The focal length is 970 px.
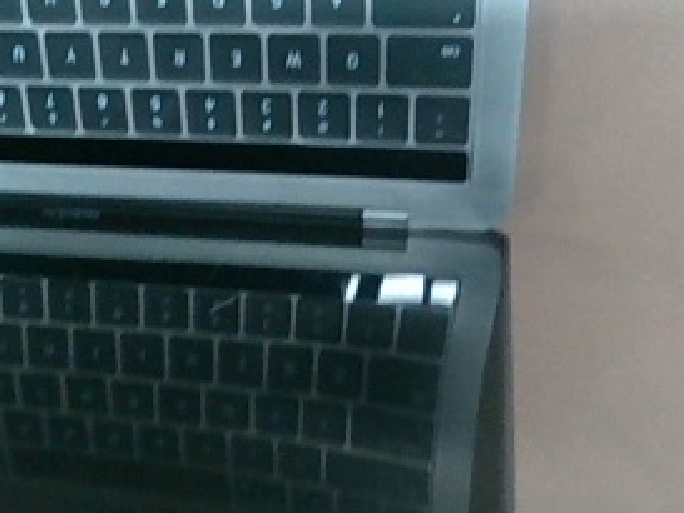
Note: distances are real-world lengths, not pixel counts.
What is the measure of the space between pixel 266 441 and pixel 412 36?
15.5cm

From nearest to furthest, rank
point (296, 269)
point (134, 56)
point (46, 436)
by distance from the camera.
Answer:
point (46, 436) < point (296, 269) < point (134, 56)

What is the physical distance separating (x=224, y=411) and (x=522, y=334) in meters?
0.17

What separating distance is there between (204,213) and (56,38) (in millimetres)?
76

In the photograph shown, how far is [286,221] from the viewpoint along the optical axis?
33.4 centimetres

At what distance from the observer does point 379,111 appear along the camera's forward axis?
12.29 inches

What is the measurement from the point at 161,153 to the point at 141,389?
133 millimetres

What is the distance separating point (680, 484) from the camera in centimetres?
35.9

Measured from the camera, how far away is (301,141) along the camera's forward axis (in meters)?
0.32

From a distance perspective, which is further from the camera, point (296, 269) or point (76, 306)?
point (296, 269)

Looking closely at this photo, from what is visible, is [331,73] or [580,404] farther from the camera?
[580,404]

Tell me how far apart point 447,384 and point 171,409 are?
61 mm

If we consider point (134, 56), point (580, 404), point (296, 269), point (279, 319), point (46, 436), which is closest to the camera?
point (46, 436)

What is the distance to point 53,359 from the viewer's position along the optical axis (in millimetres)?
230

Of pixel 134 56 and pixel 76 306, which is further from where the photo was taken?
pixel 134 56

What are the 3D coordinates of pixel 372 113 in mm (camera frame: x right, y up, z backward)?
(9, 45, -313)

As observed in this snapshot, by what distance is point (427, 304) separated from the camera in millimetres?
266

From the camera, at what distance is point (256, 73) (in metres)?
0.31

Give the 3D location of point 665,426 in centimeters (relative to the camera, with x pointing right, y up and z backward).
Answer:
(11.6, -6.1, -35.0)

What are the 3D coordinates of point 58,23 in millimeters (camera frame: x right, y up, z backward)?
(-93, 76, -317)

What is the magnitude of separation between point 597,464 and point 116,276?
192 millimetres

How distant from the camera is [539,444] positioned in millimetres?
361

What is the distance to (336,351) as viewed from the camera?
0.24m
